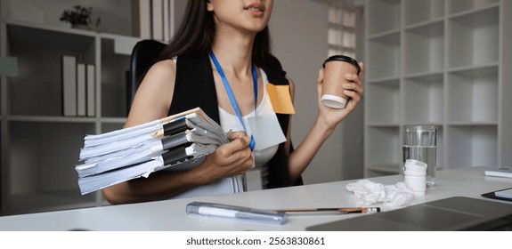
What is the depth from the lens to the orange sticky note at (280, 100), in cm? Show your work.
Opposite edges: (266, 82), (294, 113)
True span across the view ≈ 11.1 cm
Span in pixels = sqrt((294 - 266)^2 + (113 - 82)^2) = 42 px
Focal length ≈ 370 px
Depth = focal length * true span / span in pixels = 370 * 11.1 / 42 = 97.8 cm
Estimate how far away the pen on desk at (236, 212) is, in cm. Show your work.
Opposite edges: (185, 207), (287, 219)
True span across the view ≈ 14.0 cm
Span in pixels = sqrt((287 - 185)^2 + (219 - 207)^2) = 103 px
Depth = focal length * true span / span in pixels = 370 * 14.0 / 103 = 50.3 cm
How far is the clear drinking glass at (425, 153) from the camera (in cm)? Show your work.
Opposite edges: (429, 124), (427, 186)
True span across the view ≈ 14.0 cm
Span in pixels = sqrt((429 - 427)^2 + (186 - 124)^2) = 62 px
Depth = focal length * true span / span in pixels = 370 * 14.0 / 62 = 83.5 cm
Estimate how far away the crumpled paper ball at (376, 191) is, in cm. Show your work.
Opposite edges: (347, 190), (413, 192)
True span across the view ≈ 11.3 cm
Span in pixels = sqrt((413 - 347)^2 + (192 - 190)^2) = 66 px
Depth = focal length * true span / span in pixels = 370 * 11.3 / 66 = 63.3 cm
